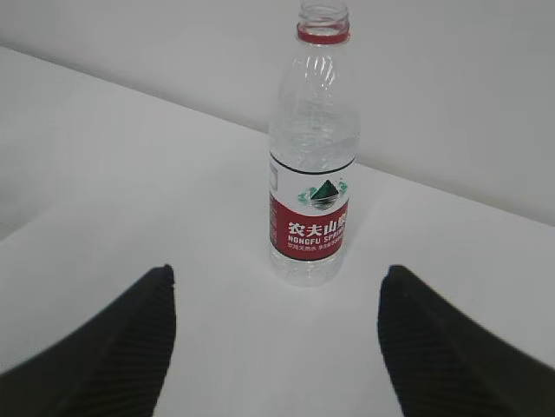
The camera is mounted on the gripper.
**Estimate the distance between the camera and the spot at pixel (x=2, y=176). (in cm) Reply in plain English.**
From the viewpoint of this photo, the spot at pixel (x=2, y=176) is 47.6 centimetres away.

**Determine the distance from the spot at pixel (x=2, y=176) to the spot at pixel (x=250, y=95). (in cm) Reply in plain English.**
Measured point to point, the spot at pixel (x=2, y=176) and the spot at pixel (x=250, y=95) are 30.2 centimetres apart.

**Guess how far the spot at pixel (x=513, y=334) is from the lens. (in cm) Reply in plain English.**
The range from the camera to the spot at pixel (x=513, y=334) is 33.1 centimetres.

